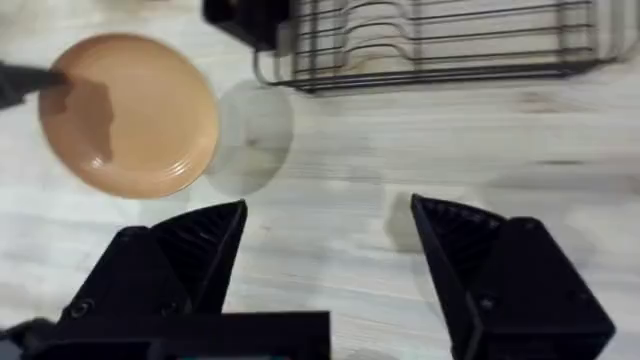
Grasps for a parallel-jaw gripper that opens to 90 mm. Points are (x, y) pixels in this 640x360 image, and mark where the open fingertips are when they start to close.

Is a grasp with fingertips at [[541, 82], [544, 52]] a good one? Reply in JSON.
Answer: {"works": true}

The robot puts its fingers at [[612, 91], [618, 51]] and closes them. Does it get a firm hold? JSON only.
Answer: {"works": false, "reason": "misses"}

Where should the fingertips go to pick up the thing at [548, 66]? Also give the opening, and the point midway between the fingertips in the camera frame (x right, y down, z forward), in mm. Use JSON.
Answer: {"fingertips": [[547, 79], [549, 55]], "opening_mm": 30, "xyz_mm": [268, -128, 437]}

